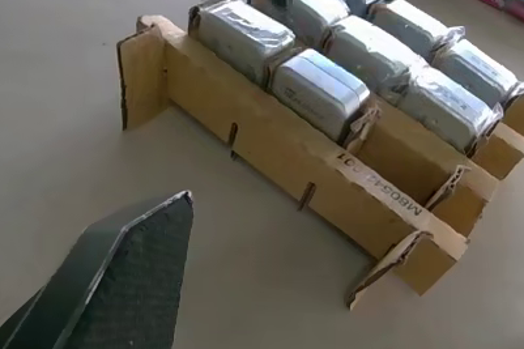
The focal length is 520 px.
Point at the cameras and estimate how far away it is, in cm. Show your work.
Position in the image: (323, 92)
Edges: (278, 59), (356, 117)
Span in pixels = √((356 − 278)² + (117 − 59)²) = 97 px
Real span ≈ 4.6 cm
Distance = focal length × real span / span in pixels = 520 × 4.6 / 97 = 24.7 cm
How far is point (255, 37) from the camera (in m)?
0.241
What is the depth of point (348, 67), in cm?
26.9
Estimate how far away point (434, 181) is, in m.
0.257
